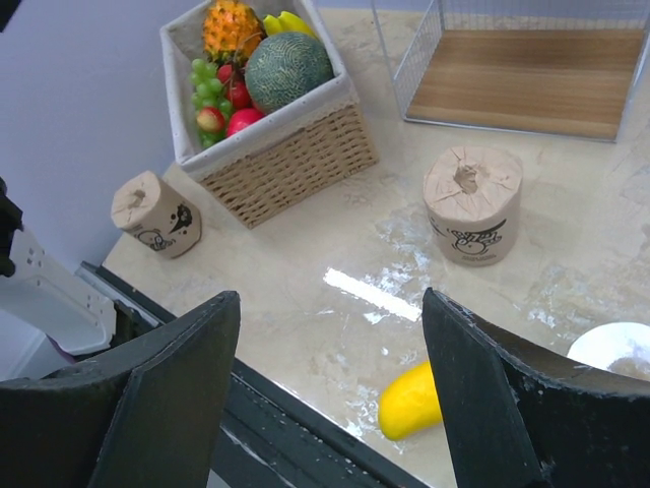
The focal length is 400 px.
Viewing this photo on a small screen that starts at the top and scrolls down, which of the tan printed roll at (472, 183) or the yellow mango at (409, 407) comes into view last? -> The yellow mango.
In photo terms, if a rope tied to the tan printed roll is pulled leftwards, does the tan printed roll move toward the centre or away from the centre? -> Toward the centre.
